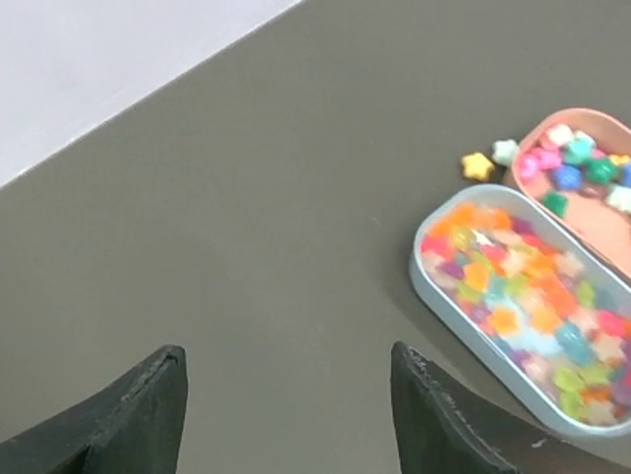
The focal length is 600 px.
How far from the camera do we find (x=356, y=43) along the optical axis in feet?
1.91

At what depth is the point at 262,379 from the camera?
436mm

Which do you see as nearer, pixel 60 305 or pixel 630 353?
pixel 630 353

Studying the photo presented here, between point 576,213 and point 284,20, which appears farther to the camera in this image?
point 284,20

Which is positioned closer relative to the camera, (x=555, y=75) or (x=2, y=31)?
(x=2, y=31)

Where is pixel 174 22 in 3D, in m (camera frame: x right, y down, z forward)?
(-0.121, -0.183, 0.517)

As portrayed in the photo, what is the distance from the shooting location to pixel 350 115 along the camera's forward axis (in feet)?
1.79

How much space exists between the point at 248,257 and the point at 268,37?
0.23 m

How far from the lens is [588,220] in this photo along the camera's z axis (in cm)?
48.6

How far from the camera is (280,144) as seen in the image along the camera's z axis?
0.53 meters

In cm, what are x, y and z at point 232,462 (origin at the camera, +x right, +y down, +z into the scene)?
(-5.9, 16.0, 41.0)

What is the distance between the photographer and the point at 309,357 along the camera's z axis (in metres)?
0.44

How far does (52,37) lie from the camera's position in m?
0.45

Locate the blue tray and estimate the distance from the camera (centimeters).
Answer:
(419, 269), 43.7 centimeters

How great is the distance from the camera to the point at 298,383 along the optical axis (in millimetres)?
435

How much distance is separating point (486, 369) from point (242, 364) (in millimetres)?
181

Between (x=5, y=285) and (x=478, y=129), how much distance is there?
42.2 centimetres

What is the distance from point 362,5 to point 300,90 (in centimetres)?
12.0
